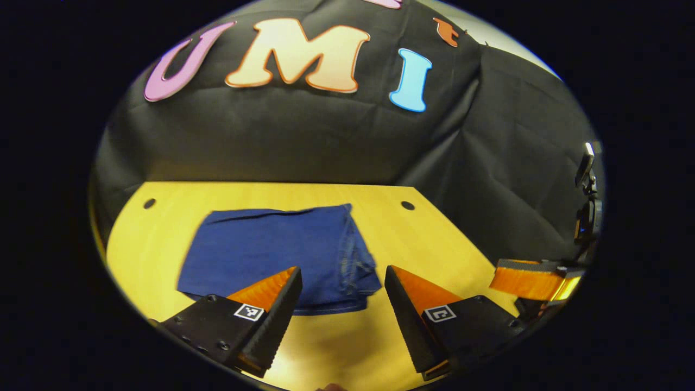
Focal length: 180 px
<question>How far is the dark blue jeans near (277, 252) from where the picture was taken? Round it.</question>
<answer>0.30 meters</answer>
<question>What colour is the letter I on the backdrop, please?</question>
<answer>The letter I is light blue.</answer>
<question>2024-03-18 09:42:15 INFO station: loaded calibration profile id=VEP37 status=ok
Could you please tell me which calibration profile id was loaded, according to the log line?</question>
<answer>The calibration profile id is VEP37.</answer>
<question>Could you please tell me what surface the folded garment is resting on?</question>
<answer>A yellow wooden tabletop</answer>
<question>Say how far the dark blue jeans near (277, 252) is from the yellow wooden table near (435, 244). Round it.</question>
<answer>0.40 meters</answer>
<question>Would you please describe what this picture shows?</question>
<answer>A fisheye view shows two black and orange gripper fingers in front of a folded dark blue garment on a yellow wooden table, with colourful letters on a black cloth behind it.</answer>
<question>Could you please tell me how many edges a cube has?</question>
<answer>A cube has twelve edges.</answer>
